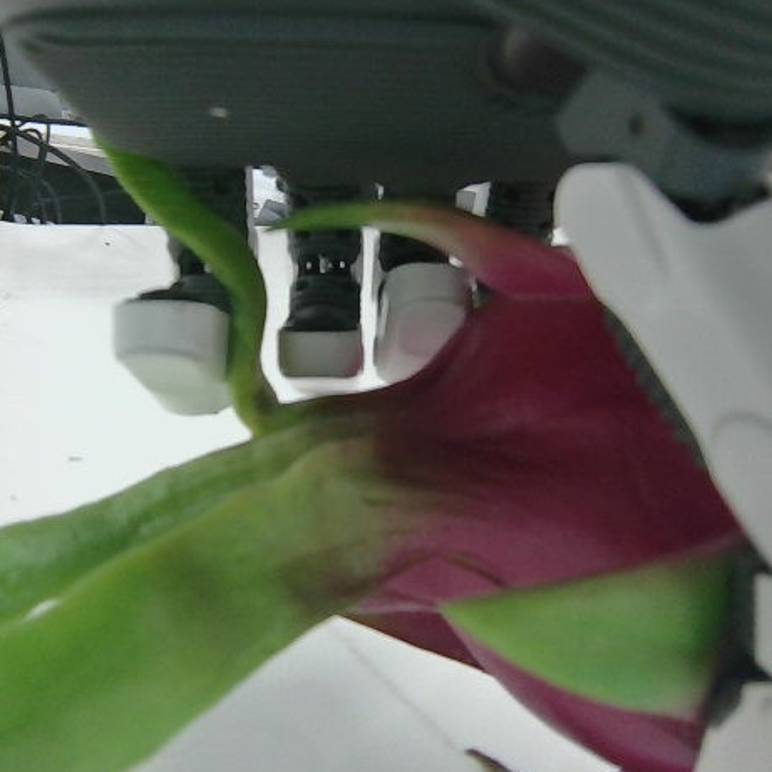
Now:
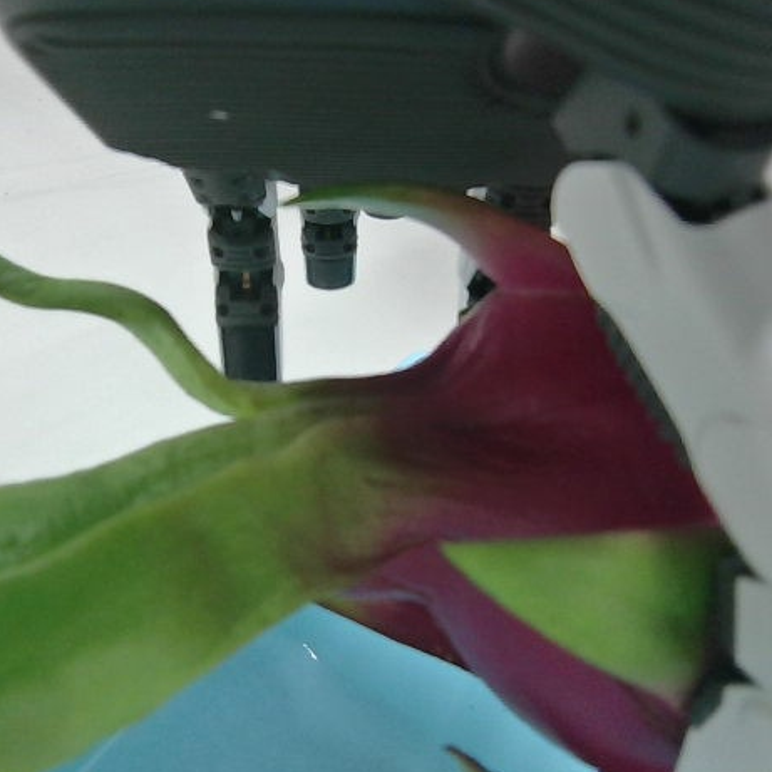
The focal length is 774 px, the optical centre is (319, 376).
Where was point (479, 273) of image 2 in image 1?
moved
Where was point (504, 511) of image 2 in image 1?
moved
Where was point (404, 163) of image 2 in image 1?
on the gripper
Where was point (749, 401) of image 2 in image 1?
moved
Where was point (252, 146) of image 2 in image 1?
on the gripper
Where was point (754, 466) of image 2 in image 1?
moved
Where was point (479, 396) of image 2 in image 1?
moved
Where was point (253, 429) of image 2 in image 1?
moved
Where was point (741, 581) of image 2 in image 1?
on the gripper
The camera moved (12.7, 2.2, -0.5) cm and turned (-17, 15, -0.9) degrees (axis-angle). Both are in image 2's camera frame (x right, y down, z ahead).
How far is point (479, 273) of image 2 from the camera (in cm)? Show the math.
In image 1: it moved, so can't triangulate
Depth ≈ 12.6 cm
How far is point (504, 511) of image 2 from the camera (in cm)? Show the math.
In image 1: it moved, so can't triangulate
Depth ≈ 11.0 cm
